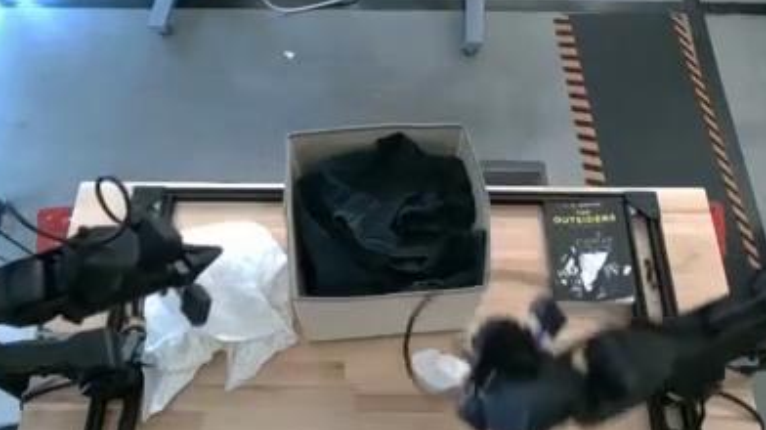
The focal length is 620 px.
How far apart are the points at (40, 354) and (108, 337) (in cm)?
9.4
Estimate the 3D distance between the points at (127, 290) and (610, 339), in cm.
56.7
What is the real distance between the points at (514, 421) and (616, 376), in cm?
10.5
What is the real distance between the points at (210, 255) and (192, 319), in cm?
10.9
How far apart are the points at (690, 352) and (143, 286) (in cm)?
63.3
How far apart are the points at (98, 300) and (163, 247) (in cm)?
9.9
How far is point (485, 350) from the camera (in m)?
0.676
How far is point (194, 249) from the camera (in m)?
0.861
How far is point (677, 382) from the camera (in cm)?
91.7
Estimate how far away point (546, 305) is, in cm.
73.7
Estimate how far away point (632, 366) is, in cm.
58.3
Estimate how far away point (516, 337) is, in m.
0.687
